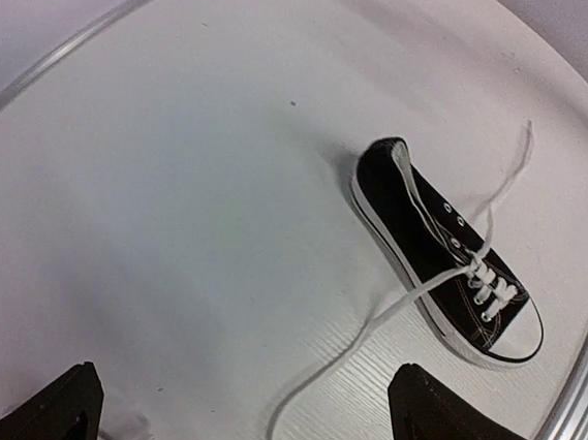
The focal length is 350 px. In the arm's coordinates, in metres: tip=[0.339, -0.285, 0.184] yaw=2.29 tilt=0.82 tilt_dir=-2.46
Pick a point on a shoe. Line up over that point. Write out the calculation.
Shoe: at (482, 312)
Where the gripper would land: (242, 356)
Gap right in the image ≈ 0.202 m
Gap up in the image ≈ 0.021 m
Image right, in the arm's axes = (cos(yaw), sin(yaw)) = (cos(2.29), sin(2.29)) = (-0.659, 0.752)
Image up, in the arm's axes = (-sin(yaw), cos(yaw)) = (-0.752, -0.659)
Move = gap right · image right + gap up · image up = 0.202 · (-0.659, 0.752) + 0.021 · (-0.752, -0.659) = (-0.149, 0.138) m
Target = tip + move = (0.339, -0.285) + (-0.149, 0.138) = (0.190, -0.147) m
Length of the move = √((-0.149)² + 0.138²) = 0.203 m
Lined up before moving (within 0.02 m)? 0.203 ≥ 0.02, so no
